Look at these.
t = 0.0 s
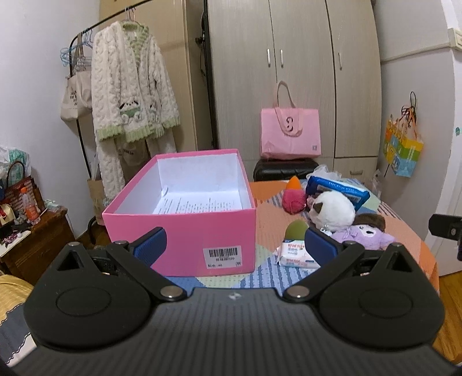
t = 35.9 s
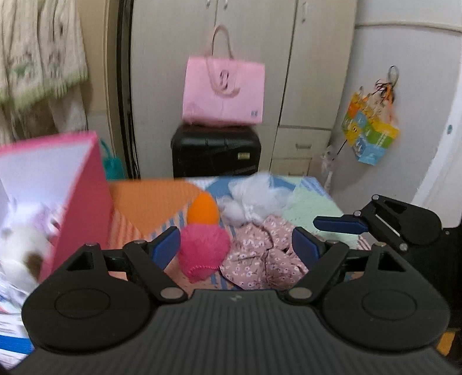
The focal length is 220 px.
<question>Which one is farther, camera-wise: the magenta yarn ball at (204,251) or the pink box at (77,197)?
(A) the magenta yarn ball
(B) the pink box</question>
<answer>(A)</answer>
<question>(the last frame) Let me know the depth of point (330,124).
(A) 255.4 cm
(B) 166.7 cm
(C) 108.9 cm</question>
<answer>(C)</answer>
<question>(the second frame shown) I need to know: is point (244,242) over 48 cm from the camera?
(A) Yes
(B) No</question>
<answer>(B)</answer>
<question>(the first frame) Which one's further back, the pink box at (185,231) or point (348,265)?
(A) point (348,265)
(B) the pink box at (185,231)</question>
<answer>(B)</answer>
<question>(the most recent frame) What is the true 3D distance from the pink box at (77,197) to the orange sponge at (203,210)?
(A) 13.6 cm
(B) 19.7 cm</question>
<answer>(A)</answer>
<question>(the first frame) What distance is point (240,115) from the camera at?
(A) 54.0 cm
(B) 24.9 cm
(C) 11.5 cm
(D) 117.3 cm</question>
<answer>(D)</answer>
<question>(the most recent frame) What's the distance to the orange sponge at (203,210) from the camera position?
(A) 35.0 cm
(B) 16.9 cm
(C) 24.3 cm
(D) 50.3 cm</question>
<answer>(C)</answer>
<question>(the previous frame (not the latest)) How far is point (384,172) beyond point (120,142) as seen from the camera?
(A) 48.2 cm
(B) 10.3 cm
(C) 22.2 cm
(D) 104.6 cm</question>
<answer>(C)</answer>
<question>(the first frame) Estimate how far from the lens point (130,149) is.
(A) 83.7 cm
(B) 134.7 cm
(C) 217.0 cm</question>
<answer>(B)</answer>
